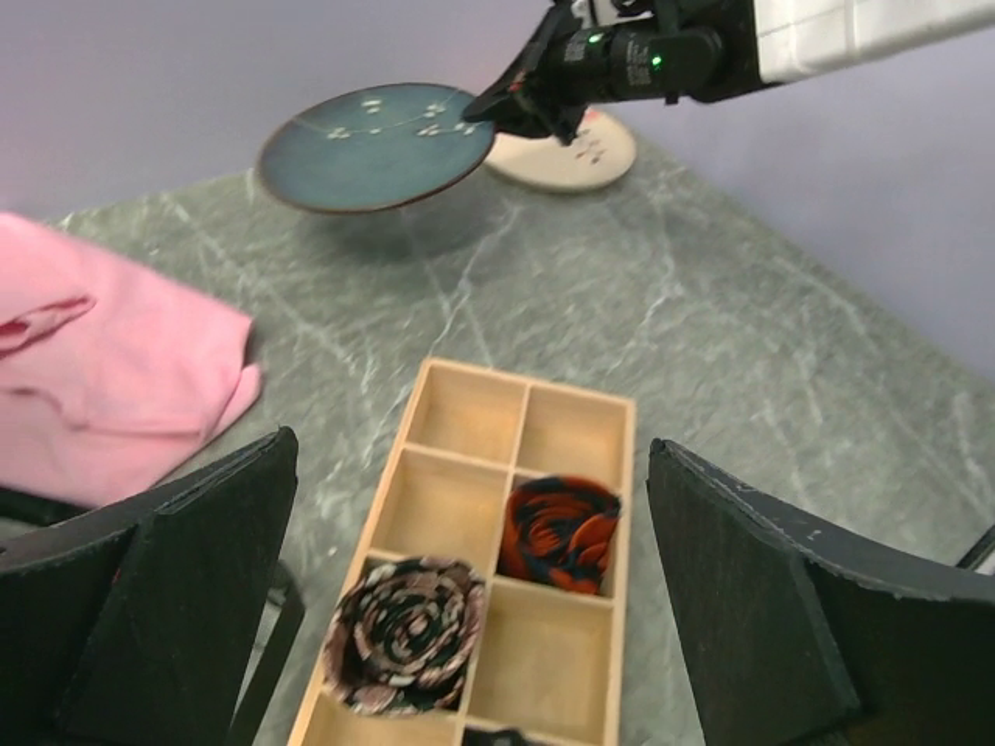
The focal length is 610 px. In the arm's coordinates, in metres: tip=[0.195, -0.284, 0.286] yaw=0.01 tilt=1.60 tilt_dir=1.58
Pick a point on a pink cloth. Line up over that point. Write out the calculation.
Pink cloth: pixel (122, 364)
Going straight down, the gripper lands at: (427, 681)
Gap right in the picture ≈ -0.248 m
Gap up in the picture ≈ 0.221 m
Picture right, in the arm's axes = (cos(yaw), sin(yaw)) = (cos(0.01), sin(0.01)) = (1.000, 0.010)
Picture up, in the arm's axes = (-sin(yaw), cos(yaw)) = (-0.010, 1.000)
Move = gap right × picture right + gap up × picture up = -0.248 × (1.000, 0.010) + 0.221 × (-0.010, 1.000) = (-0.250, 0.219) m
Target = tip + move = (0.195, -0.284) + (-0.250, 0.219) = (-0.055, -0.065) m
Length of the move = √((-0.250)² + 0.219²) = 0.332 m
Lined up before moving (within 0.02 m)? 0.332 ≥ 0.02, so no
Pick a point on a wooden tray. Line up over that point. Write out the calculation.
Wooden tray: pixel (482, 431)
Going straight down, the gripper lands at: (427, 681)
Gap right in the picture ≈ 0.029 m
Gap up in the picture ≈ 0.196 m
Picture right, in the arm's axes = (cos(yaw), sin(yaw)) = (cos(0.01), sin(0.01)) = (1.000, 0.010)
Picture up, in the arm's axes = (-sin(yaw), cos(yaw)) = (-0.010, 1.000)
Move = gap right × picture right + gap up × picture up = 0.029 × (1.000, 0.010) + 0.196 × (-0.010, 1.000) = (0.027, 0.196) m
Target = tip + move = (0.195, -0.284) + (0.027, 0.196) = (0.222, -0.088) m
Length of the move = √(0.027² + 0.196²) = 0.198 m
Lined up before moving (within 0.02 m)? 0.198 ≥ 0.02, so no
